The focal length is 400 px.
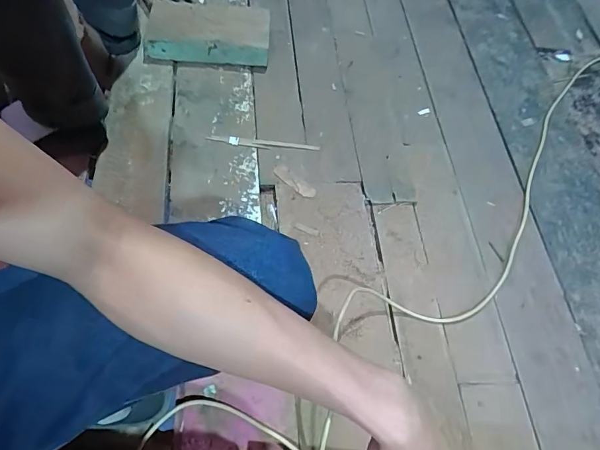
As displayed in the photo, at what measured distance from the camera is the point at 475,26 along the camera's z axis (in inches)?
42.63

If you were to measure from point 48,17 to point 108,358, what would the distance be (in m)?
0.505

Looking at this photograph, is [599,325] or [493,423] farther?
[599,325]

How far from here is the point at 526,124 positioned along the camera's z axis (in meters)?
0.940

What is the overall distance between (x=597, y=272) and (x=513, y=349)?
242mm

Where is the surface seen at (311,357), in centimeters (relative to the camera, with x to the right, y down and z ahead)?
(0.8, 9.6, 29.0)

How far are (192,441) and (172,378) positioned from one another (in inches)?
11.69

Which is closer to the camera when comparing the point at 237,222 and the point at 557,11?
the point at 237,222

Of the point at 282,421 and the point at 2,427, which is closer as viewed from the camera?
the point at 2,427

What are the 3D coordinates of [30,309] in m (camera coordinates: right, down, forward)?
(-0.230, 0.072, 0.328)

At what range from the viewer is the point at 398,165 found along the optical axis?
86.8 cm

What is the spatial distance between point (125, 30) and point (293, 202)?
19.62 inches

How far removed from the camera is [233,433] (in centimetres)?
59.8

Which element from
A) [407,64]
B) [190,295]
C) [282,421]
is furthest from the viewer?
[407,64]

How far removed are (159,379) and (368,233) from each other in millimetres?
505

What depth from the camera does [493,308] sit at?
725mm

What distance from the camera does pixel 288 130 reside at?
0.929m

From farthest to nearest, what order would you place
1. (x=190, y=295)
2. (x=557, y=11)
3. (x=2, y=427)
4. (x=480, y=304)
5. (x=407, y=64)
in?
(x=557, y=11) > (x=407, y=64) > (x=480, y=304) > (x=2, y=427) > (x=190, y=295)

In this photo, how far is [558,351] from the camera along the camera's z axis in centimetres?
71.7

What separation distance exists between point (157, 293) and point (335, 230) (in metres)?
0.516

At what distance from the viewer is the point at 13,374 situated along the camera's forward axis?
1.062 feet

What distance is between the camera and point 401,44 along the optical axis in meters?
1.014

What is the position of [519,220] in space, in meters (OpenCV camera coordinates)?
(0.435, -0.010, 0.813)
